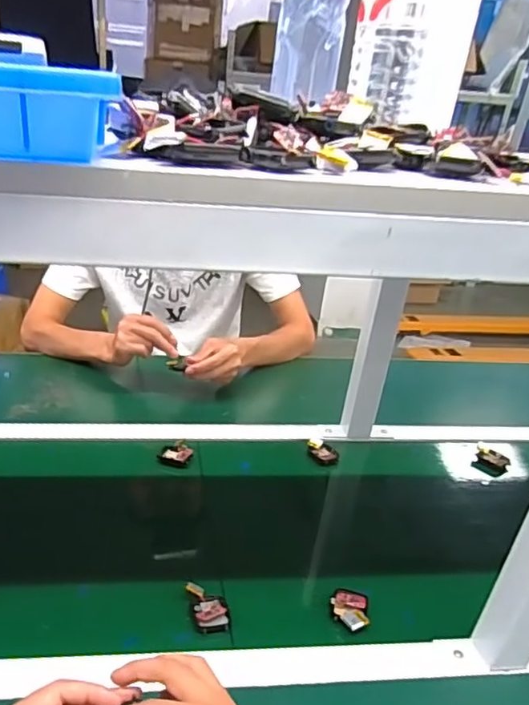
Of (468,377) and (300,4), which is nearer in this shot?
(300,4)

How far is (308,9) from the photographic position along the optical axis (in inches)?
22.88

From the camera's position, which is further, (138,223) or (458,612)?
(458,612)

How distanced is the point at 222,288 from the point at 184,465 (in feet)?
1.624

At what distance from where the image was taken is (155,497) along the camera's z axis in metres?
1.230

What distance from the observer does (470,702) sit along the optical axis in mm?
492

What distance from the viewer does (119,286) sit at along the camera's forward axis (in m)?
1.165

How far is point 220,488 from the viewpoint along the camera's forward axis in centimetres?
127.5

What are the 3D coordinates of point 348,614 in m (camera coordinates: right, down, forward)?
(0.086, 0.270, 0.562)

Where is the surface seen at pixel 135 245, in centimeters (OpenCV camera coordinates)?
(-8.1, -6.3, 36.2)

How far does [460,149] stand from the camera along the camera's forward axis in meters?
0.439

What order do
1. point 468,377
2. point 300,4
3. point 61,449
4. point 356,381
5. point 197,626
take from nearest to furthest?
1. point 197,626
2. point 300,4
3. point 61,449
4. point 356,381
5. point 468,377

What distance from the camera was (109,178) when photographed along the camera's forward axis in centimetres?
34.1

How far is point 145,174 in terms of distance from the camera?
1.141 ft

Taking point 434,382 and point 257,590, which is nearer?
point 257,590

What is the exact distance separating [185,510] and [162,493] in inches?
2.62

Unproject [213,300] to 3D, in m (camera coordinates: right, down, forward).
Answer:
(-0.109, -0.100, 1.210)

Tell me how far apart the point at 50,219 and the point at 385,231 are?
0.204m

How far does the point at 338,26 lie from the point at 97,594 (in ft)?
1.919

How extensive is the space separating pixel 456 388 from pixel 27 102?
91.06 inches

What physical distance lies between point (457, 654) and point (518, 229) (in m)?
0.393

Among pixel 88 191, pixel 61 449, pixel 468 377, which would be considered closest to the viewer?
pixel 88 191

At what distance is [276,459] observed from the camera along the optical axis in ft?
2.727
